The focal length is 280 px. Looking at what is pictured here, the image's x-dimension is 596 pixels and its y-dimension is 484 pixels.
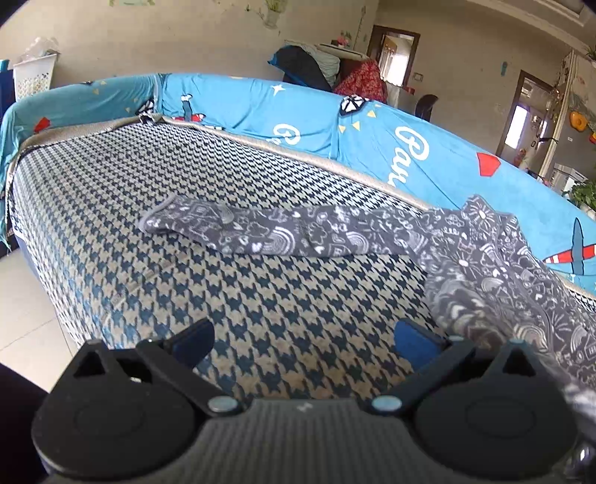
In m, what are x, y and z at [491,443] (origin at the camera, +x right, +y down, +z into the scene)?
(0.039, 0.039, 0.038)

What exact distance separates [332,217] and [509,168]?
43.5 cm

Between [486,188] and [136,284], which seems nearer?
[136,284]

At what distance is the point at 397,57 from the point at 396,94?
2651 mm

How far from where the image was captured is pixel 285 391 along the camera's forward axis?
0.614 ft

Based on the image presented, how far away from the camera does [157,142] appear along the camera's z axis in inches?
22.74

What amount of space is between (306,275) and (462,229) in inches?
11.41

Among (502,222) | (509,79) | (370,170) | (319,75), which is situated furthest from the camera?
(509,79)

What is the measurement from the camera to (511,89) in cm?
267.1

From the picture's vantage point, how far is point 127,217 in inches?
12.54

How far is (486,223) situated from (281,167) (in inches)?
16.26

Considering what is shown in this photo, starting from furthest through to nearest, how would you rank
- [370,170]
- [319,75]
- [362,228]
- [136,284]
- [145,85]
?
[319,75] → [145,85] → [370,170] → [362,228] → [136,284]

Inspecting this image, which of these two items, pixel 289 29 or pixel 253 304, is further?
pixel 289 29

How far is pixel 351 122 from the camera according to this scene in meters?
0.563

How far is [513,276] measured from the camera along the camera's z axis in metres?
0.362

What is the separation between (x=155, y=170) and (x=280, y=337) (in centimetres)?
41.8

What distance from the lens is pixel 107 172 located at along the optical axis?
16.34 inches

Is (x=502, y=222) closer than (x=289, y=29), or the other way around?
(x=502, y=222)

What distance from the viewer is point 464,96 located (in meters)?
3.163

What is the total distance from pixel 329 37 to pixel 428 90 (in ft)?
6.753

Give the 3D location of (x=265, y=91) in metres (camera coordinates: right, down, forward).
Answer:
(-0.104, -0.433, 0.630)

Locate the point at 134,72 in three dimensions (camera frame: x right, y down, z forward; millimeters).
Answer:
(-1037, -1127, 1172)

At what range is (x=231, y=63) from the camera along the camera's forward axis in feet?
5.551
